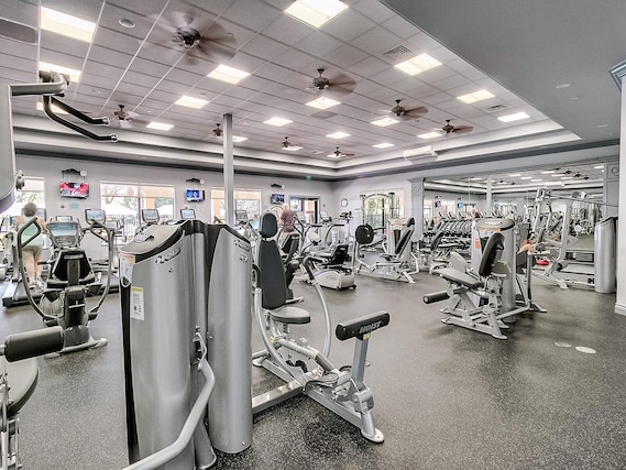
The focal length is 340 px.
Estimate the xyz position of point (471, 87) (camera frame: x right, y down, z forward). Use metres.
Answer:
(2.69, -2.51, 5.88)

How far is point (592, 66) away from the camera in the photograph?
4.20 meters

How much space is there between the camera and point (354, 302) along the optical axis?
5.41 metres

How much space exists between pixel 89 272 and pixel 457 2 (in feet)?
14.6

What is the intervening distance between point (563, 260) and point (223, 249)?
7400 mm

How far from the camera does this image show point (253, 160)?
434 inches

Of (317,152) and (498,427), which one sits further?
(317,152)

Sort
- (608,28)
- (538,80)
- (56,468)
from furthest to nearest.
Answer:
(538,80), (608,28), (56,468)

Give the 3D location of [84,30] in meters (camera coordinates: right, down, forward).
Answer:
(-2.73, -2.44, 4.00)

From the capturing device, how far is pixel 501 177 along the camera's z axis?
1451 centimetres

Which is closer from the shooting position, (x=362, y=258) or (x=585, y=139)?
(x=585, y=139)

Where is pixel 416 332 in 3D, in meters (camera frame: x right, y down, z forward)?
(1.16, 1.10, 3.89)

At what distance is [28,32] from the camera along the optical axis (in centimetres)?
394

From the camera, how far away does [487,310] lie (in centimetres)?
391

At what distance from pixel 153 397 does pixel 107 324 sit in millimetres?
3229

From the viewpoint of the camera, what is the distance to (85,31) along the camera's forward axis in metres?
4.02

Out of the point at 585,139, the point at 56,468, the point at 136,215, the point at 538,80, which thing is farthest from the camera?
the point at 136,215

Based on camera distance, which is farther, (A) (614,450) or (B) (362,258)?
(B) (362,258)

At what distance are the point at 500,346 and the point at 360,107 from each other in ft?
16.6

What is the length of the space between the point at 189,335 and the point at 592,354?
3.67 m

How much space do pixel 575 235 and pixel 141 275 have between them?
436 inches

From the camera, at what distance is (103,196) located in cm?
931

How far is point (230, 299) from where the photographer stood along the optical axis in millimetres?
1811
